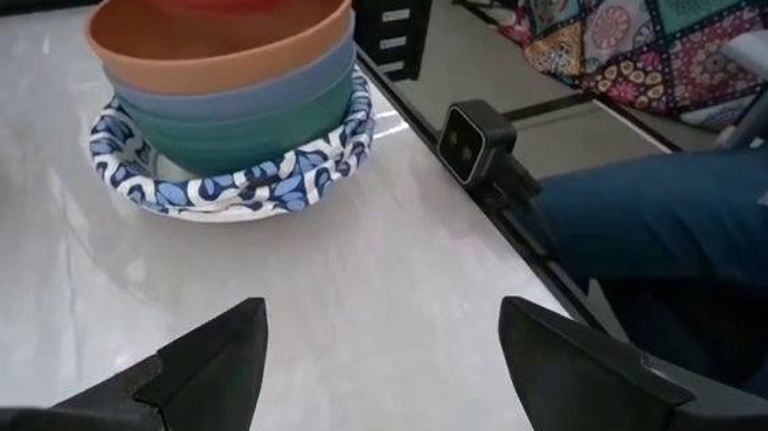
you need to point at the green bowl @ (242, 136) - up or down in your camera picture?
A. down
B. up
B
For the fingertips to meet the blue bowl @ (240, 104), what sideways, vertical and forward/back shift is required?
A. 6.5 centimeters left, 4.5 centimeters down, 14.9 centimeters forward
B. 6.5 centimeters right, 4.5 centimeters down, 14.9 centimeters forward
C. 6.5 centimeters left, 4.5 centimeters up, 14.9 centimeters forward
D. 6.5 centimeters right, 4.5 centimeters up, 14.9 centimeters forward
C
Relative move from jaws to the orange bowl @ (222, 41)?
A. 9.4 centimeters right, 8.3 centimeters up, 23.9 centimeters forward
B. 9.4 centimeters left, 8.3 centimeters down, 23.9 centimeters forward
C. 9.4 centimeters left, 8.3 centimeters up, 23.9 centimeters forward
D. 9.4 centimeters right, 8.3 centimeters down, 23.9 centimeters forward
C
